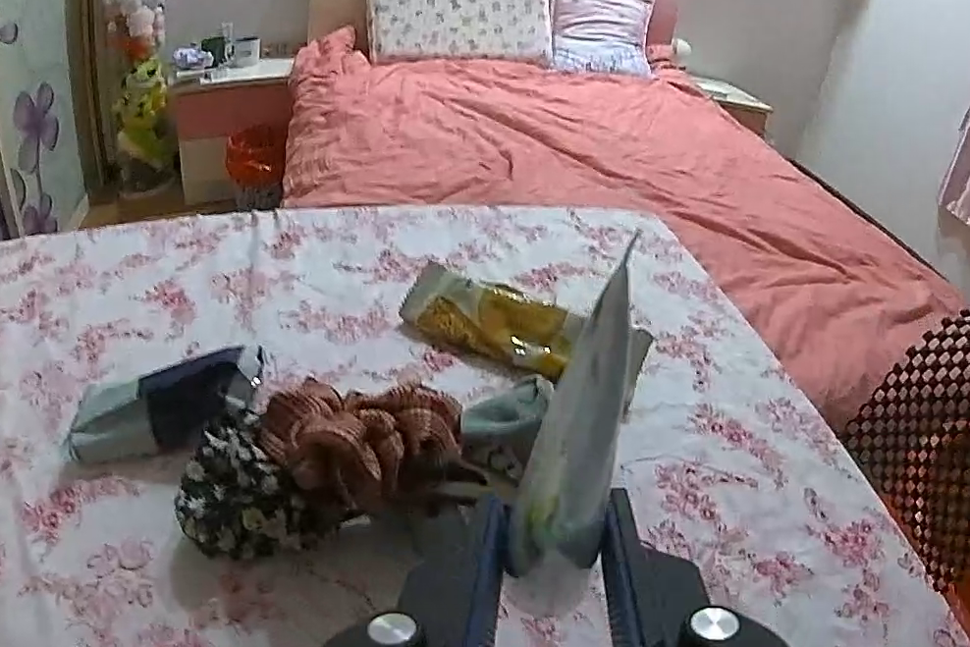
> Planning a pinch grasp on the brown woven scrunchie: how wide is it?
I'd say 44 mm.
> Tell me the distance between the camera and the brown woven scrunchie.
Approximately 206 mm.
